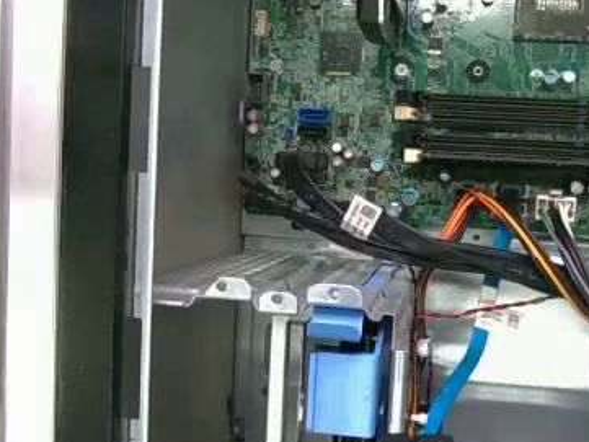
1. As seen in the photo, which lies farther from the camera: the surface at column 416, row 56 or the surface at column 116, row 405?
the surface at column 416, row 56
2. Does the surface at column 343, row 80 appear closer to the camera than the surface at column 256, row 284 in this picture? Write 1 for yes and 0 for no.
0
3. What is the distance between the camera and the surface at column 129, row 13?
198 millimetres
